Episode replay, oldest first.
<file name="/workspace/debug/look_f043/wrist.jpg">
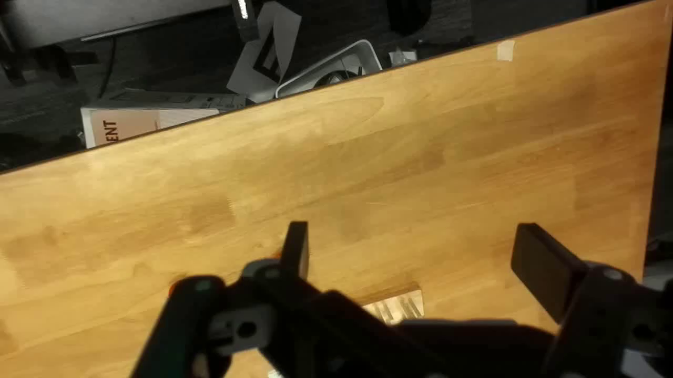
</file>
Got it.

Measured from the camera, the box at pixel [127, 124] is 811 millimeters away.
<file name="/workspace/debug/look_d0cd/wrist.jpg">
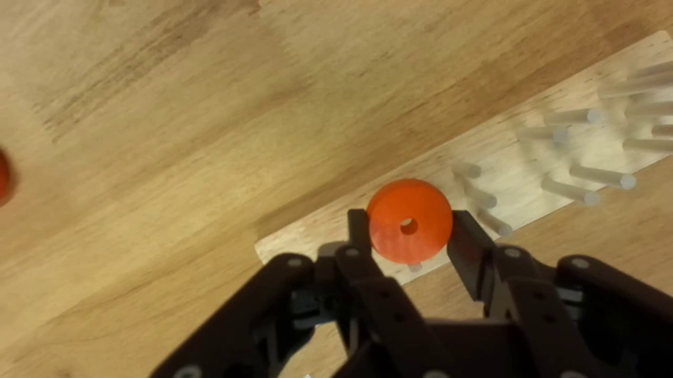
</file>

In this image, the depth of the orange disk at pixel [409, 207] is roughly 157 millimeters.
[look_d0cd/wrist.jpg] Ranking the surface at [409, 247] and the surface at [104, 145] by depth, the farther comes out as the surface at [104, 145].
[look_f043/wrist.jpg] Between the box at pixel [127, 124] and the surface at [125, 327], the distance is 458 millimeters.
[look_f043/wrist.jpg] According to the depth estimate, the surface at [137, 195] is 470 millimeters from the camera.
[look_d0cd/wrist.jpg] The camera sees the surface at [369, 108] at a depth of 194 millimeters.
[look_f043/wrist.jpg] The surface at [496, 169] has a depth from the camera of 565 millimeters.
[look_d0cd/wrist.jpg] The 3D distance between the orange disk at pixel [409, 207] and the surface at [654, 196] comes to 135 millimeters.
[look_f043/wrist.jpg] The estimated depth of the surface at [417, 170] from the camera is 538 millimeters.
